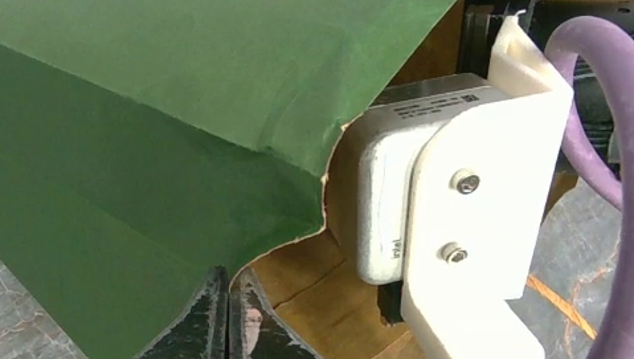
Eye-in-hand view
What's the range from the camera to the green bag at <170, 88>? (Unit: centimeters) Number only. 12.9
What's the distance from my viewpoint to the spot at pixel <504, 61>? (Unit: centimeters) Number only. 14.8
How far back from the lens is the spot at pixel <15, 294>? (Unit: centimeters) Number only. 29.6
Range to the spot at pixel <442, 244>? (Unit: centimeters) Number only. 13.3
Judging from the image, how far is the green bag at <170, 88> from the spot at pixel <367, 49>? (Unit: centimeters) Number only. 4.4
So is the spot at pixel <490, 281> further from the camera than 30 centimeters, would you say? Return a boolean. False
